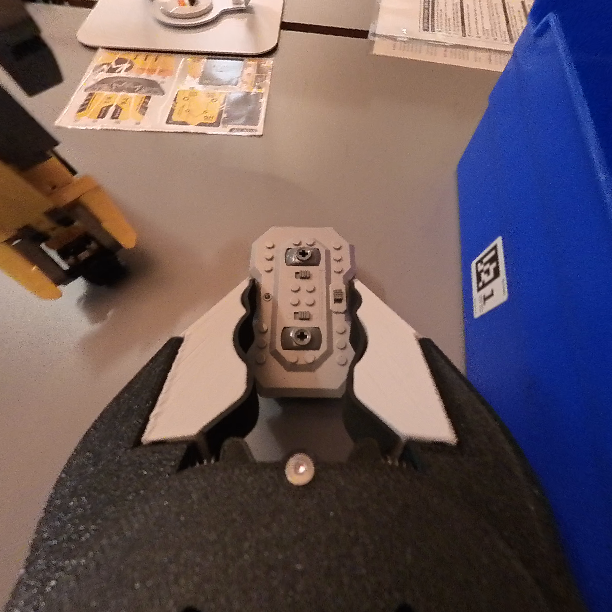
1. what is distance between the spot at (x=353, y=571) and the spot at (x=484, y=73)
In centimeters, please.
Around 43.2 centimetres.
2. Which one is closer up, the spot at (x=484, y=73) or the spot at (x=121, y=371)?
The spot at (x=121, y=371).
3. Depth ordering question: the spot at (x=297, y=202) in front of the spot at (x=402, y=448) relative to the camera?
No.
